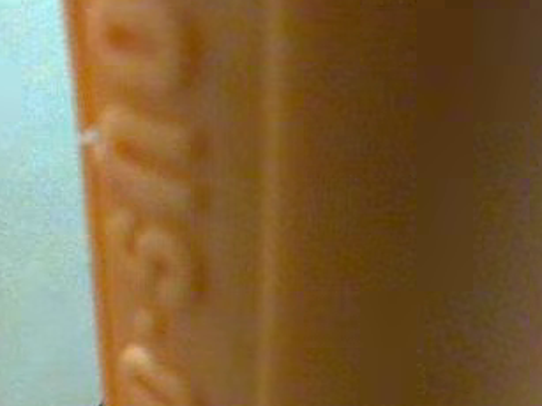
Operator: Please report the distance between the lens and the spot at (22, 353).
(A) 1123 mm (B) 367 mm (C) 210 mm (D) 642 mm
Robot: (D) 642 mm
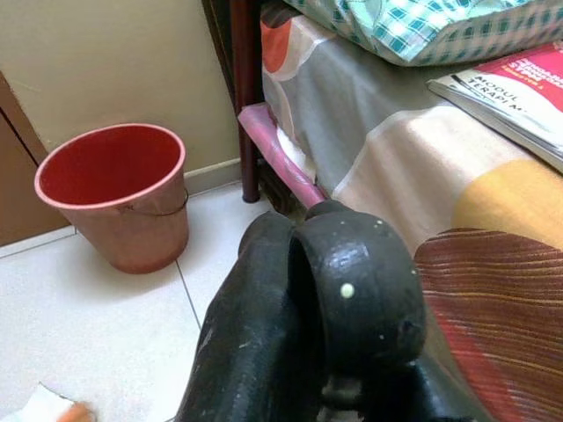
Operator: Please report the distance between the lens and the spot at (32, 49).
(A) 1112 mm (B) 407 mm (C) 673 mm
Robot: (C) 673 mm
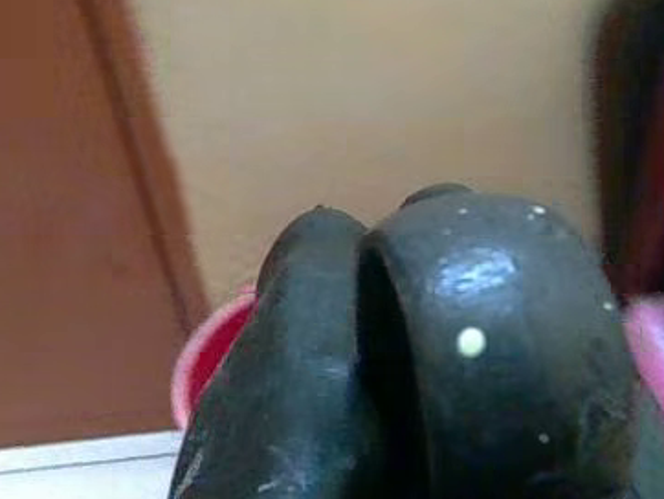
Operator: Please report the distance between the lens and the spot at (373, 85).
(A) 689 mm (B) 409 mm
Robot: (A) 689 mm
